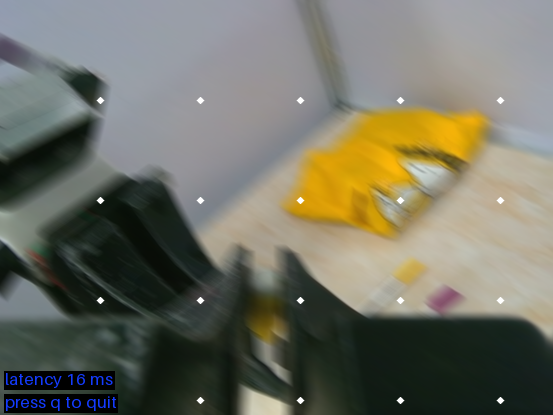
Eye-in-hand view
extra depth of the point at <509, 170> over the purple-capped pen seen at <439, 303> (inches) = 4
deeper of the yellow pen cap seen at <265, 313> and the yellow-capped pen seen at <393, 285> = yellow-capped pen
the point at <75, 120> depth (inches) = 5
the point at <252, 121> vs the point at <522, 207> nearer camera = point at <522, 207>
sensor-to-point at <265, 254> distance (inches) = 25
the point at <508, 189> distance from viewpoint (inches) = 20
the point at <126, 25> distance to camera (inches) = 23
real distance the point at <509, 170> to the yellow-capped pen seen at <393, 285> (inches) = 11
